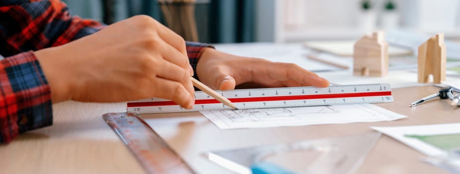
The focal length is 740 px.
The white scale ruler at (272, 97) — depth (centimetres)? I'd say 85.8 centimetres.
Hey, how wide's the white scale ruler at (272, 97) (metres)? Approximately 0.021 metres.
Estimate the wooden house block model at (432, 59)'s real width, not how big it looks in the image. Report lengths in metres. It measures about 0.037 metres.
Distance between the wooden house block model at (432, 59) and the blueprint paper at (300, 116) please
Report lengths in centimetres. Roughly 28.3 centimetres.
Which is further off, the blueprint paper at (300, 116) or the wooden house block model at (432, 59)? That's the wooden house block model.
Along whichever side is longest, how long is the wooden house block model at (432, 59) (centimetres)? About 6.5 centimetres.
